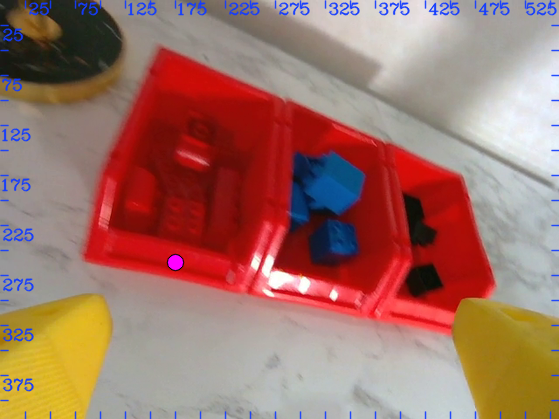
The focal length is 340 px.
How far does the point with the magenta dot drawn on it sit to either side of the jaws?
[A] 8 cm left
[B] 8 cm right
[A]

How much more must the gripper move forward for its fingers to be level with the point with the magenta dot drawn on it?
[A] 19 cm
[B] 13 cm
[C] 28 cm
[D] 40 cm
[B]

